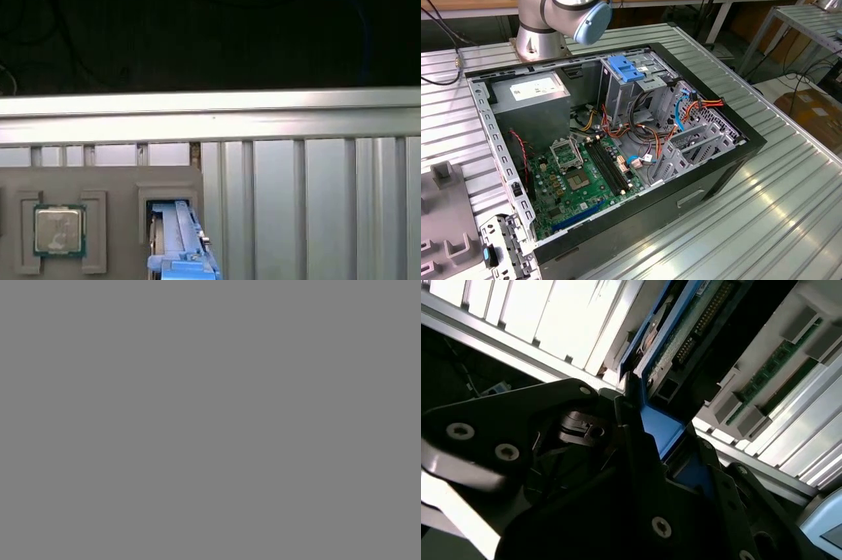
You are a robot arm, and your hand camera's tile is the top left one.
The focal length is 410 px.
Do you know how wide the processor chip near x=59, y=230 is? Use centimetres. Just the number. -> 3.6
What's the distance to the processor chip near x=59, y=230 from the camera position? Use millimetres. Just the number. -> 288
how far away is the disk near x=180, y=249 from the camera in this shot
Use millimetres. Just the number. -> 162
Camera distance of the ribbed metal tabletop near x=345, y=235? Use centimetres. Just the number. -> 31.5
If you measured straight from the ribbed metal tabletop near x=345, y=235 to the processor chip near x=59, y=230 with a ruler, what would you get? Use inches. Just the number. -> 8.6
